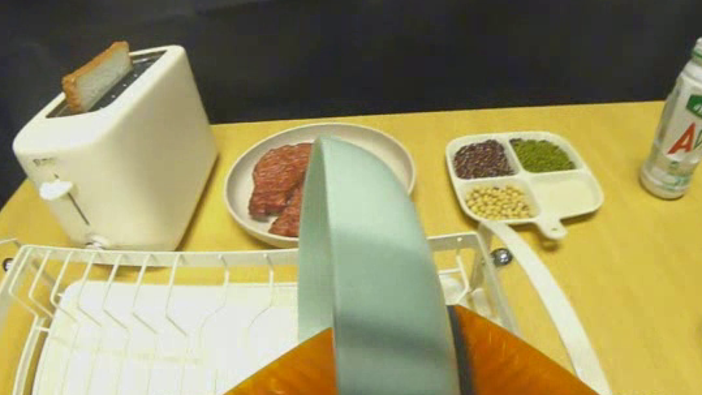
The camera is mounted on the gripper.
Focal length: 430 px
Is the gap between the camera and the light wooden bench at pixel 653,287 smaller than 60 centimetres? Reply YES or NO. YES
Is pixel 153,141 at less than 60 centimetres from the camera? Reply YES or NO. YES
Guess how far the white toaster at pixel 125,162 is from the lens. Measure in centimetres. 30.5 centimetres
